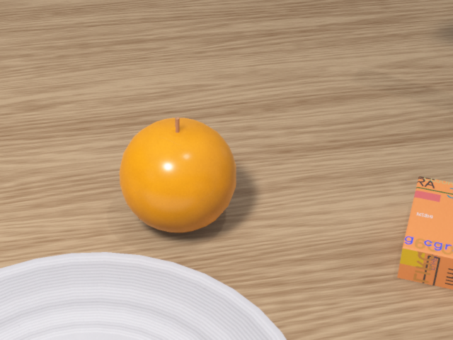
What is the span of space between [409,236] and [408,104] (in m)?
0.185

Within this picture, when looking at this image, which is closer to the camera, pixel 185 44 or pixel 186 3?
pixel 185 44

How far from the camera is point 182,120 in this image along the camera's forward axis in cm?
60.9

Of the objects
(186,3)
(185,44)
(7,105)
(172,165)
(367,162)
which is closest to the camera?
(172,165)

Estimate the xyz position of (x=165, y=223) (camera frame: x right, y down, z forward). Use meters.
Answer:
(-0.037, 0.033, 0.596)

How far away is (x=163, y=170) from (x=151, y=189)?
0.046 feet

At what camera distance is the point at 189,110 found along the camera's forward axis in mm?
734

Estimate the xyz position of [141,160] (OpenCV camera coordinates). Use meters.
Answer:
(-0.052, -0.006, 0.589)

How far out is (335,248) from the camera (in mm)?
617

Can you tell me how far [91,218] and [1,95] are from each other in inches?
6.48

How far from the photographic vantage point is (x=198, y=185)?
0.584 meters

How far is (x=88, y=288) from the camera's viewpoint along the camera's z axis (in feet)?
1.863

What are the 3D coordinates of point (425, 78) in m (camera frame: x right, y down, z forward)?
(0.160, -0.074, 0.775)

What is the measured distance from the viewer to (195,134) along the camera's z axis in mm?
596

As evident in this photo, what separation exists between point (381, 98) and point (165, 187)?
0.790ft

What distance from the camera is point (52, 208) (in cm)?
64.2

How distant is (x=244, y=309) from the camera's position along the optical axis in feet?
1.804

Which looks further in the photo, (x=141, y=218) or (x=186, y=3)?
(x=186, y=3)

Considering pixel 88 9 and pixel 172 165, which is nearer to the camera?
pixel 172 165

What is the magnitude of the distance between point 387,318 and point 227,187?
0.411ft

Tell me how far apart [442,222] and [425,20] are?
0.988 ft

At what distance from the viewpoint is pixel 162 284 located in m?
0.568

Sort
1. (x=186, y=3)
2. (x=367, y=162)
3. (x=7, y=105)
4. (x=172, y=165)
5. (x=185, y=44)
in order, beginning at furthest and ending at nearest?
(x=186, y=3) → (x=185, y=44) → (x=7, y=105) → (x=367, y=162) → (x=172, y=165)
